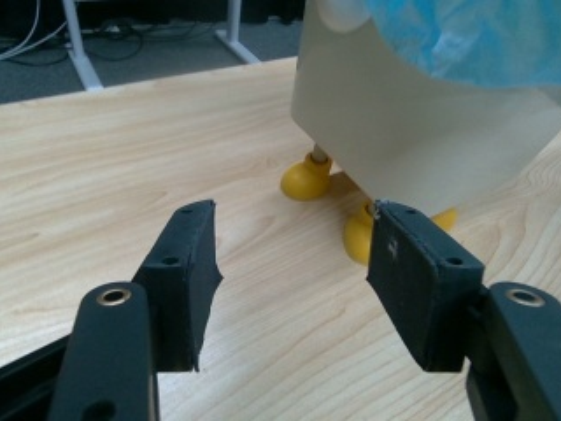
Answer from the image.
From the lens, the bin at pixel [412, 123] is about 8.0 in away.
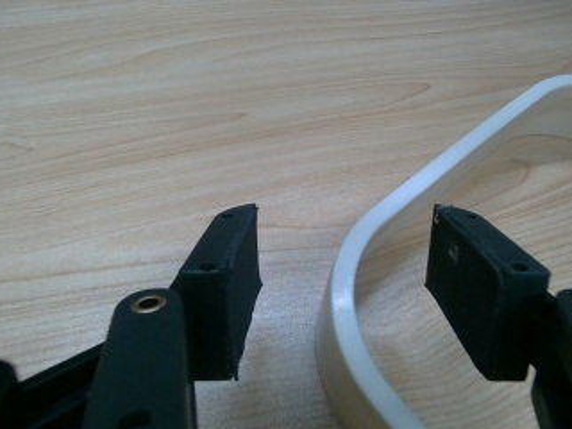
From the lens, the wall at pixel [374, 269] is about 5.4 in away.
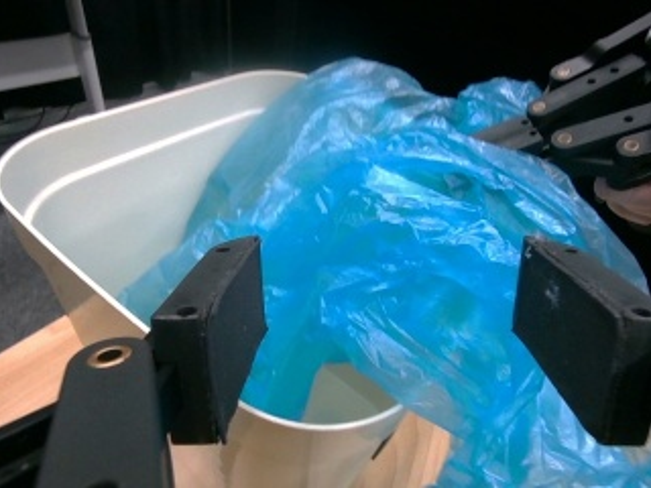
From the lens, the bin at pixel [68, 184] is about 7.3 in away.
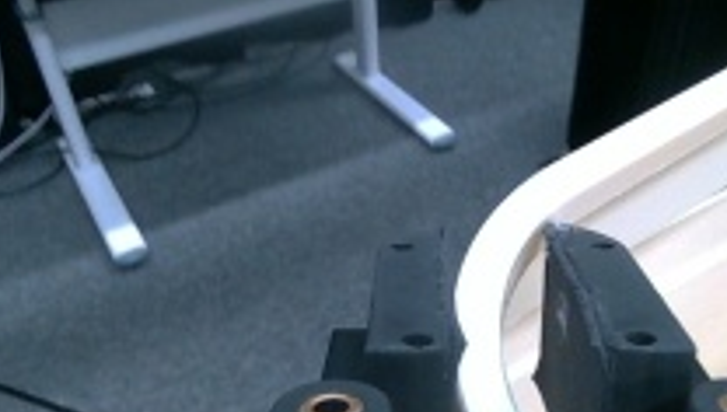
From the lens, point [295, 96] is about 78.5 in away.
